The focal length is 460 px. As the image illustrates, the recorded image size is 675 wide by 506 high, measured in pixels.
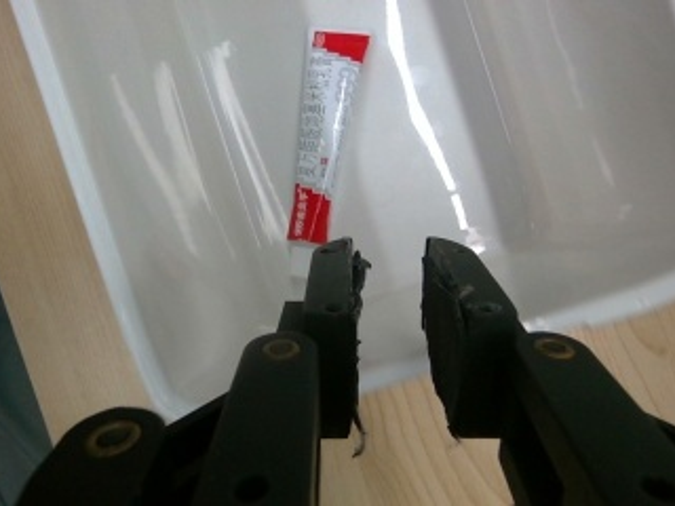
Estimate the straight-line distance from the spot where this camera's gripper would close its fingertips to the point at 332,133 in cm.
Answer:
15.3

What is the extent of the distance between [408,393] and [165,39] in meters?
0.234

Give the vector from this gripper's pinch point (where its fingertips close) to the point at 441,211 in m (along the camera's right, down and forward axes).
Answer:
(0.044, -0.029, 0.133)

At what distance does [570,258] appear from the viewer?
0.778 feet

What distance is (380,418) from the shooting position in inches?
9.99

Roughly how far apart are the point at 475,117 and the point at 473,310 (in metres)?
0.190

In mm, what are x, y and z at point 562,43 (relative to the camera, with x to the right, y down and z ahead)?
(118, -110, 234)

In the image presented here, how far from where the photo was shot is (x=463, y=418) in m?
0.081

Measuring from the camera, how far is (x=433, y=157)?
0.801ft

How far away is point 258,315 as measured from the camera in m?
0.254

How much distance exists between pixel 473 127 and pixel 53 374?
0.272 metres

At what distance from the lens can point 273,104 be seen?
0.817 feet

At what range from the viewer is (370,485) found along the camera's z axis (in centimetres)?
25.6

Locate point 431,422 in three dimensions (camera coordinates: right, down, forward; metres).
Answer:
(0.052, 0.094, 0.252)

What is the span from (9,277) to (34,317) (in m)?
0.027

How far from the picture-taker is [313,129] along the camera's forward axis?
0.812 ft

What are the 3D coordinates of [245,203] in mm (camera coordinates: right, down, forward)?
(-50, -27, 252)

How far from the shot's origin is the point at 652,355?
0.790 feet

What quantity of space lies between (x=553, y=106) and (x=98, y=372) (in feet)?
0.953

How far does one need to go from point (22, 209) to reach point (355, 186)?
0.615ft

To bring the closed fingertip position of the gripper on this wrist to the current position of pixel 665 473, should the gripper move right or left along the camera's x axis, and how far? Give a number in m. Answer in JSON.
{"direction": "right", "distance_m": 0.023}

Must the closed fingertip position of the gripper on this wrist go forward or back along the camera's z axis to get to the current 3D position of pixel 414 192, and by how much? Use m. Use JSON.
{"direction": "forward", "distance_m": 0.134}
